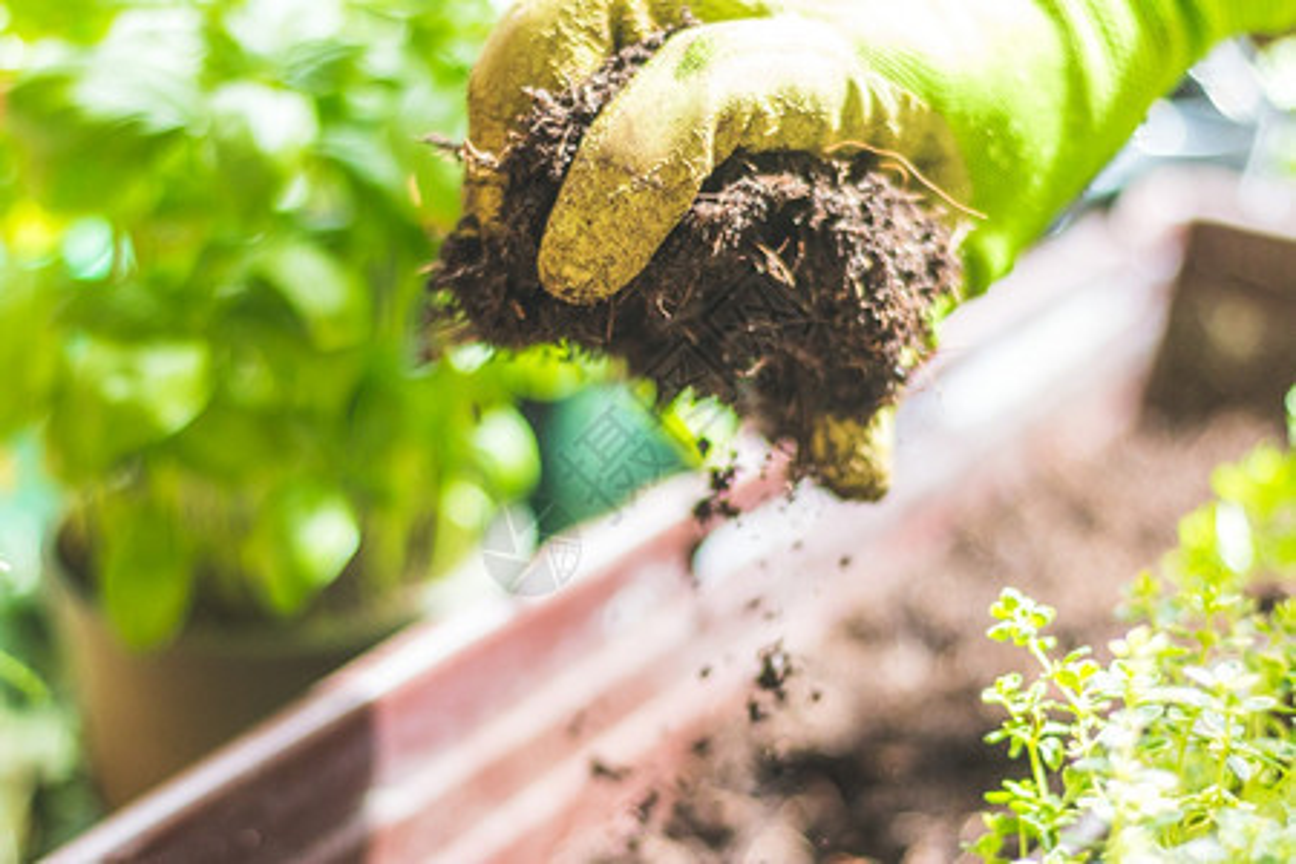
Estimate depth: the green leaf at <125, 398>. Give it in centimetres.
Close to 50.9 cm.
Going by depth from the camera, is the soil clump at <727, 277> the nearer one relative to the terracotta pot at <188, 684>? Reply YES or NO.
YES
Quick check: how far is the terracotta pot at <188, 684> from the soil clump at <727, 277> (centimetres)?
roughly 30.9 cm
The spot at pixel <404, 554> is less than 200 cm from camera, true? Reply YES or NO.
YES
